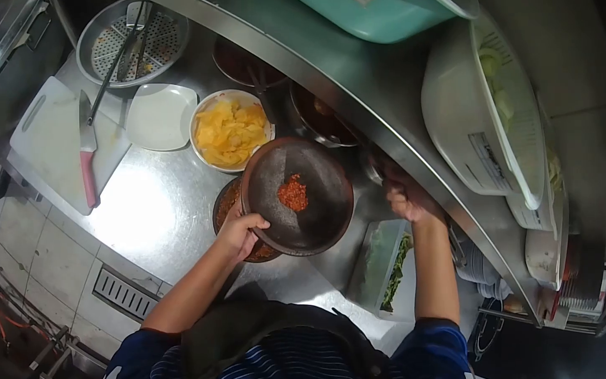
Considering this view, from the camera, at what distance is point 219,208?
1.608 ft

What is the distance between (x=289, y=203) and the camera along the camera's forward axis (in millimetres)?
432

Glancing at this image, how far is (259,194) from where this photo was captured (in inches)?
16.19

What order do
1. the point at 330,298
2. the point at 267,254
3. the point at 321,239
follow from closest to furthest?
the point at 321,239
the point at 267,254
the point at 330,298

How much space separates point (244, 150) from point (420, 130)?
36.3cm

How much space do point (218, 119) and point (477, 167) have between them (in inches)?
17.12

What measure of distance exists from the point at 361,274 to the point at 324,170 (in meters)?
0.29

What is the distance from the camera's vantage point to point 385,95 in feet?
0.74

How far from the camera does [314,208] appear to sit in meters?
0.45

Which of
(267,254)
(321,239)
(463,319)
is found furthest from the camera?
(463,319)

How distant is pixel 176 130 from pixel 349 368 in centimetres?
50.8

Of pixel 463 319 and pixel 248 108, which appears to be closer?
pixel 248 108

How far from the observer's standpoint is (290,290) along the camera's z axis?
558 mm

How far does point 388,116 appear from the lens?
0.23 metres

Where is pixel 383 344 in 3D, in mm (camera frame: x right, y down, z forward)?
(256, 475, 664)

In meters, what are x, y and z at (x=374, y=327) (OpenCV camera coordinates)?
(0.214, 0.399, 0.650)

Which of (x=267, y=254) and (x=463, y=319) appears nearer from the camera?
(x=267, y=254)

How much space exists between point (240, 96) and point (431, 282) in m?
0.51

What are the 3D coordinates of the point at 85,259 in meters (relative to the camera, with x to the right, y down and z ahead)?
(-1.285, 0.406, 1.065)

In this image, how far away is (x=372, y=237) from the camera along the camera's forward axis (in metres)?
0.63

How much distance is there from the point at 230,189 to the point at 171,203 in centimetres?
12.6

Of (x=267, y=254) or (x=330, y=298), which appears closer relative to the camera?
(x=267, y=254)

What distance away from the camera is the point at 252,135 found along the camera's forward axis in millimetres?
482
